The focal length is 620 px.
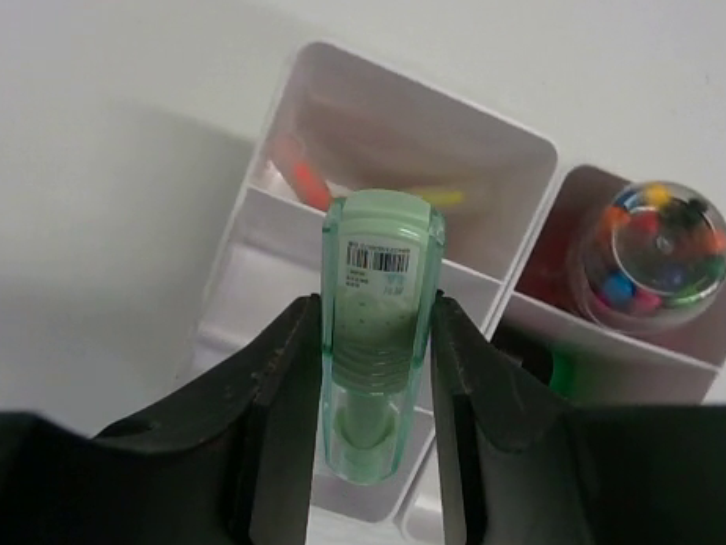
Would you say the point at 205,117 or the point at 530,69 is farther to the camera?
the point at 530,69

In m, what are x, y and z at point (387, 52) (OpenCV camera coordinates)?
(0.014, -0.123, 0.338)

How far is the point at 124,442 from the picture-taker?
0.067 meters

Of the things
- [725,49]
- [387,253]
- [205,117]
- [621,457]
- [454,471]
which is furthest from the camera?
[725,49]

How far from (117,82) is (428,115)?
0.176m

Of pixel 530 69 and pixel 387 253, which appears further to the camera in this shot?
pixel 530 69

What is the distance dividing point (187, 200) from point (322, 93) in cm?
11.8

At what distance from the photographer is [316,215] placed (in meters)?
0.202

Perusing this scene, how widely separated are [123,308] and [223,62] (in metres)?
0.133

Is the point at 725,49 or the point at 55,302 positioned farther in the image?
the point at 725,49

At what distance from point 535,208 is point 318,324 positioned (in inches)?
4.18

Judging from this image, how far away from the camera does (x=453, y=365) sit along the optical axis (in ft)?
0.326

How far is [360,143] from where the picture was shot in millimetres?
247

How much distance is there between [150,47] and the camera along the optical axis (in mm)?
310

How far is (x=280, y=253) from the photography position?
30.8cm

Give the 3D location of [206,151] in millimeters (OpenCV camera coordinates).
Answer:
(-78, -61, 311)

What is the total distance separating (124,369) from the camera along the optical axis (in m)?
0.292

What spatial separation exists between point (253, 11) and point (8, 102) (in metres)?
0.126

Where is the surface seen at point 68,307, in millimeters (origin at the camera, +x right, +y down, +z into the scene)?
(-134, 15, 290)

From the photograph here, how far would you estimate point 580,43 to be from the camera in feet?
1.203

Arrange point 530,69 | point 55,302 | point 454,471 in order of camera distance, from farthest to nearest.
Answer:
point 530,69 > point 55,302 > point 454,471

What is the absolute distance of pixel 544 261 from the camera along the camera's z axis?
0.735 ft

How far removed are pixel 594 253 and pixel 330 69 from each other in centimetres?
10.5
